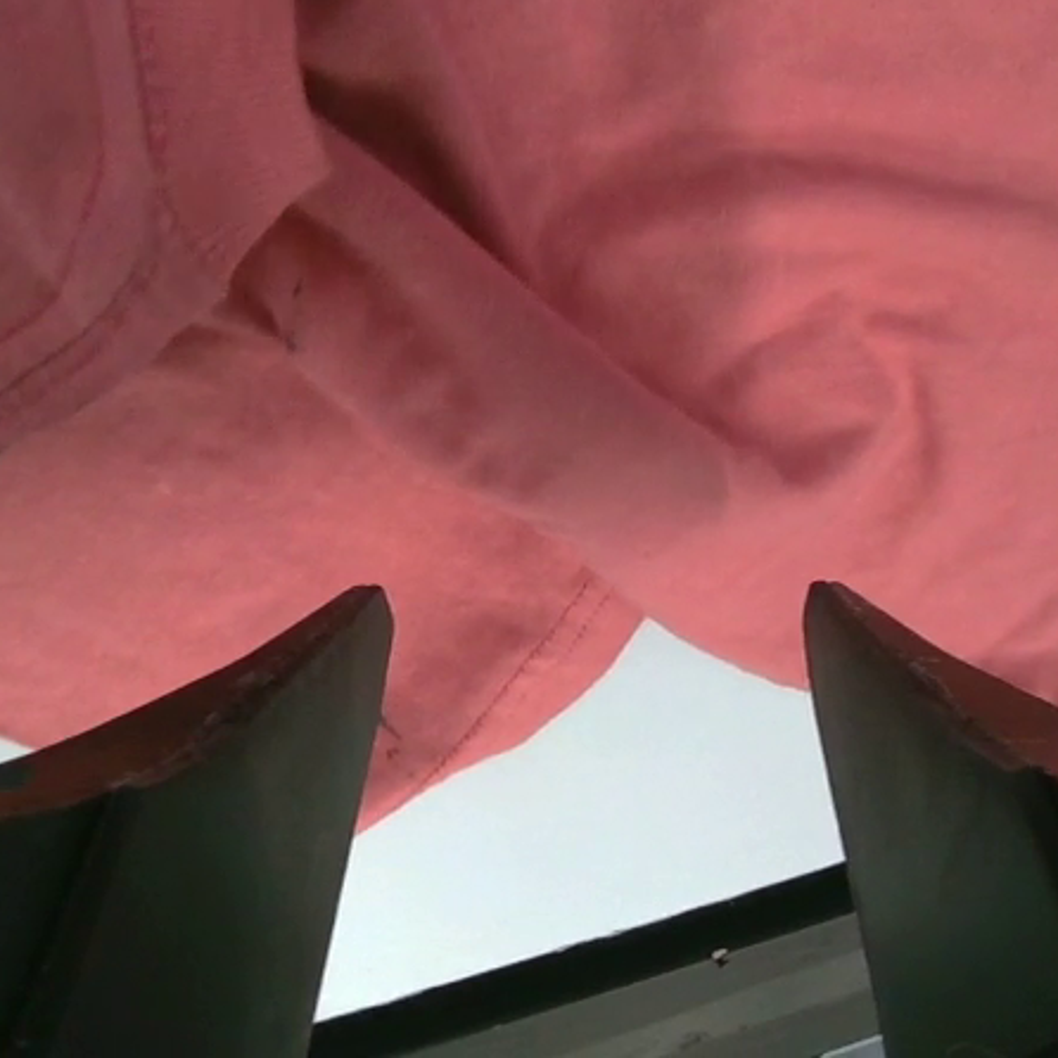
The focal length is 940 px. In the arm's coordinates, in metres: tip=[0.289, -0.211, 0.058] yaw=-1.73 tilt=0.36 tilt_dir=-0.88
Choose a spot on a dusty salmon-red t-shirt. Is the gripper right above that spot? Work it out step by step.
Dusty salmon-red t-shirt: pixel (556, 281)
Where the gripper would land: (558, 500)
Error right in the image ≈ 0.006 m
Error up in the image ≈ 0.032 m
Image right, in the arm's axes = (cos(yaw), sin(yaw)) = (cos(-1.73), sin(-1.73)) = (-0.159, -0.987)
Image up, in the arm's axes = (-sin(yaw), cos(yaw)) = (0.987, -0.159)
Move = error right * image right + error up * image up = 0.006 * (-0.159, -0.987) + 0.032 * (0.987, -0.159) = (0.031, -0.011) m
Target = tip + move = (0.289, -0.211) + (0.031, -0.011) = (0.320, -0.222) m
Length of the move = sqrt(0.031^2 + (-0.011)^2) = 0.033 m
Lined up (within 0.02 m)? 0.033 >= 0.02, so no
